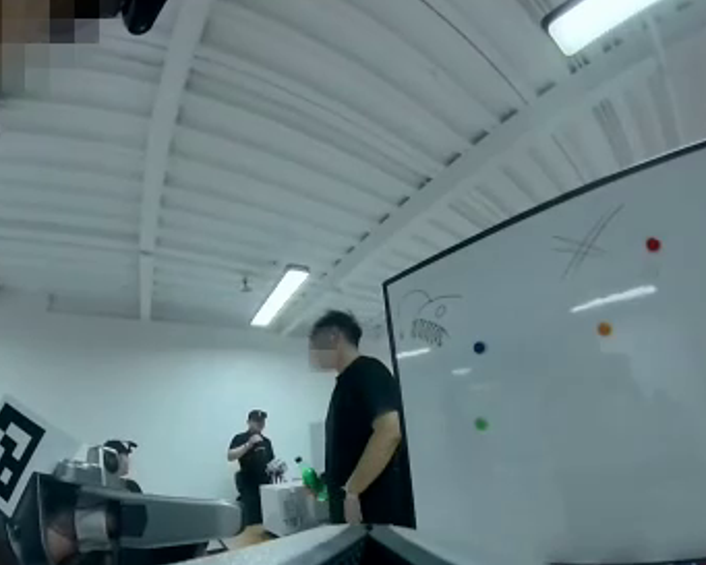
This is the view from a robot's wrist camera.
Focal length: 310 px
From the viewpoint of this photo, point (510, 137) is 6.1 ft away.
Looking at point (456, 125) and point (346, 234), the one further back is point (346, 234).
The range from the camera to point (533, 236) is 2.5 ft.
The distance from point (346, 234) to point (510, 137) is 5.0 ft.
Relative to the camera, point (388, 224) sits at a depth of 8.8 ft.
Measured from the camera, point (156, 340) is 11.1 ft away.
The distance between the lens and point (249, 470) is 7.1 ft.
